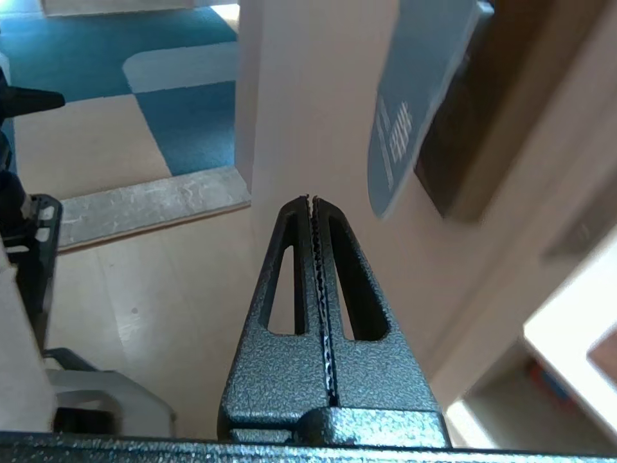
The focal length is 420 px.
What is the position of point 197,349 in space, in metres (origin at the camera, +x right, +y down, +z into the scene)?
(-0.298, 0.314, 1.082)

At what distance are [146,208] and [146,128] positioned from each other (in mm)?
544

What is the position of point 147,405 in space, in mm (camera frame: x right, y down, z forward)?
(-291, 313, 720)

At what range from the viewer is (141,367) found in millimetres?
1024

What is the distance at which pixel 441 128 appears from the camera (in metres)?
0.240

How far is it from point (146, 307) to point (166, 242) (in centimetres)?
25.1

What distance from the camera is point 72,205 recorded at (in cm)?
136.4

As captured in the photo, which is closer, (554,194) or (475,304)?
(554,194)

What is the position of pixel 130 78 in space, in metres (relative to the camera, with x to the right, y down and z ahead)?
(-0.926, -0.791, 2.069)

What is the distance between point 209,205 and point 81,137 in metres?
0.708

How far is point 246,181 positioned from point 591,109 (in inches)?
55.07

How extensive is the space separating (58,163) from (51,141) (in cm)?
17.0

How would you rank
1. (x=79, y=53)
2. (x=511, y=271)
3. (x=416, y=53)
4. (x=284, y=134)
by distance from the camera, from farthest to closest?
(x=79, y=53) > (x=284, y=134) > (x=511, y=271) > (x=416, y=53)

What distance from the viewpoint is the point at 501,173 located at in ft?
0.732

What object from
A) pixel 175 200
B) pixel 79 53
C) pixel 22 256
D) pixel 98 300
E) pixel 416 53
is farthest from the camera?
pixel 79 53

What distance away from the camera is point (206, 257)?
1300mm

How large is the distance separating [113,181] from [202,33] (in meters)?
1.556

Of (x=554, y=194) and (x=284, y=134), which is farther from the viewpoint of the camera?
(x=284, y=134)

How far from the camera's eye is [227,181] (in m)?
1.552

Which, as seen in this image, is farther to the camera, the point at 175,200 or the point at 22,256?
the point at 175,200

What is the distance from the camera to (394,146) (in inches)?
8.72

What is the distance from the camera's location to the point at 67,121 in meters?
1.739

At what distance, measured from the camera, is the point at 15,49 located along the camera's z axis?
216.8 cm
